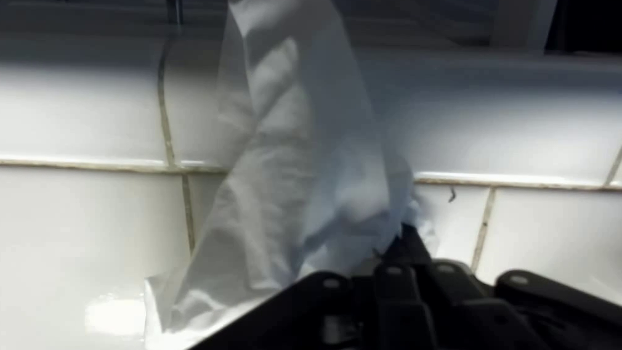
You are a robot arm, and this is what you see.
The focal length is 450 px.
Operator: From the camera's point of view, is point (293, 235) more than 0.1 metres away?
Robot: Yes
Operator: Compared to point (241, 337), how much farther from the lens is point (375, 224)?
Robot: Roughly 0.055 metres
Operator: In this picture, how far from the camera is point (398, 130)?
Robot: Roughly 0.152 metres
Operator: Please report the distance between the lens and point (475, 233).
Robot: Roughly 0.169 metres
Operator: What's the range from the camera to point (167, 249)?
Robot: Roughly 0.176 metres
